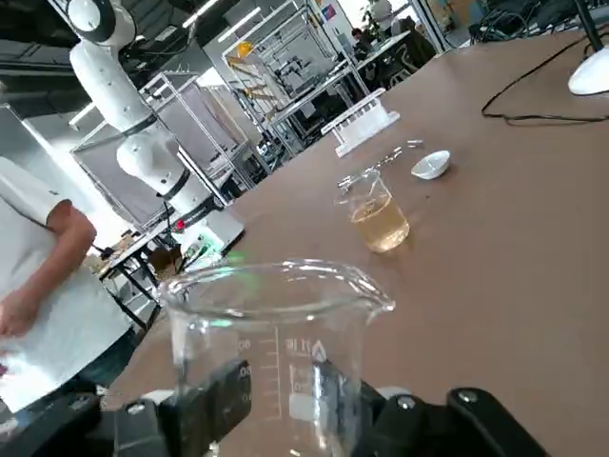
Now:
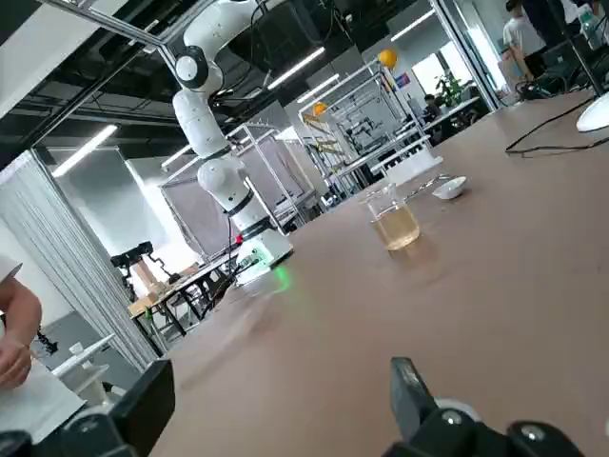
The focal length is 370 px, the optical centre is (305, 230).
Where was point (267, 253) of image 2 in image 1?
[216, 238]
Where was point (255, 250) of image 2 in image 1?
[201, 237]
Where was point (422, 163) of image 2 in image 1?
[376, 120]
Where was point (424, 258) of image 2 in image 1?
[429, 272]
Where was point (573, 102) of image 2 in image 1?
[544, 52]
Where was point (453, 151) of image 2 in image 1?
[410, 106]
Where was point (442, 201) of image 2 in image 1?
[423, 181]
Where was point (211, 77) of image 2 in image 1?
[119, 25]
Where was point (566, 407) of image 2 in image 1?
out of view
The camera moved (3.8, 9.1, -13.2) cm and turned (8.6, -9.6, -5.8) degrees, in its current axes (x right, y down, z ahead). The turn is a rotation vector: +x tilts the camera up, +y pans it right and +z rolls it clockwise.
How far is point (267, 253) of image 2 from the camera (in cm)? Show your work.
In image 1: (216, 238)
Lens distortion: small
Without the rotation = (216, 238) rotated by (-8.6, 9.6, 5.8) degrees = (276, 287)
Shift in y = 287 - 253 = 34 px
Pixels from centre = 287 - 230 = 57 px
Depth = (focal length * move down - pixels from centre * move ahead) / shift = (370 * 9.1 - 57 * (-13.2)) / 34 = (3367 - (-752.4)) / 34 = 4119.4 / 34 = 121.2 cm
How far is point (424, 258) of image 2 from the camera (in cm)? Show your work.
In image 1: (429, 272)
Lens distortion: small
Without the rotation = (429, 272) rotated by (-8.6, 9.6, 5.8) degrees = (500, 352)
Shift in y = 352 - 258 = 94 px
Pixels from centre = 352 - 230 = 122 px
Depth = (focal length * move down - pixels from centre * move ahead) / shift = (370 * 9.1 - 122 * (-13.2)) / 94 = (3367 - (-1610.4)) / 94 = 4977.4 / 94 = 53.0 cm
